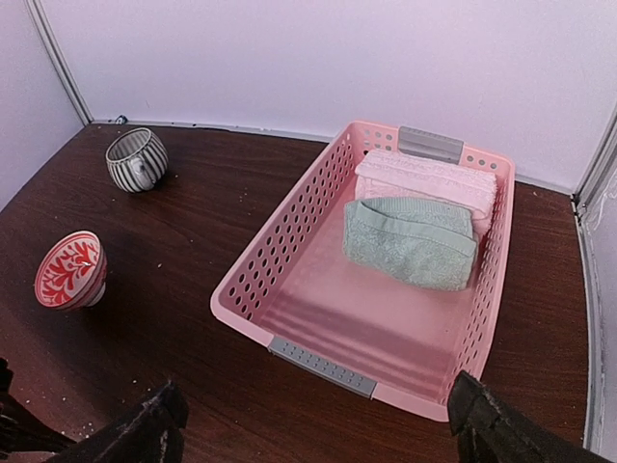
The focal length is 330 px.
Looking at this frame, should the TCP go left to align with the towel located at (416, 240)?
no
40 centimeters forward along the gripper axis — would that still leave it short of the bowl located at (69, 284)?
no
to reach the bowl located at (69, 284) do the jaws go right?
no
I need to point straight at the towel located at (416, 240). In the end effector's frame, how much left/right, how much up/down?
Move 3.8 inches to the right and 1.7 inches down.
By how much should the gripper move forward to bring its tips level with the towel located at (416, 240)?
About 8.2 inches, forward only.
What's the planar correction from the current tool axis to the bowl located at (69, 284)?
The alignment correction needed for the bowl located at (69, 284) in gripper coordinates is 12.3 inches to the left and 4.3 inches down.
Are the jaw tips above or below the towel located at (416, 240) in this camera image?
The jaw tips appear below the towel located at (416, 240) in the camera image.
